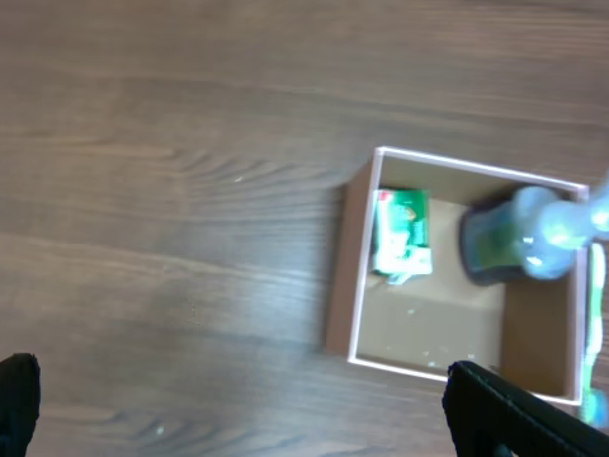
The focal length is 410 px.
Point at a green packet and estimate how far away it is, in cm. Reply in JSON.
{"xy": [401, 259], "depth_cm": 41.5}
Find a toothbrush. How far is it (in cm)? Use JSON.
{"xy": [593, 410], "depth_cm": 40.9}
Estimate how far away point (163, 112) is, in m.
0.48
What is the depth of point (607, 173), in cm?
47.1
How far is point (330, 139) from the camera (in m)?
0.47
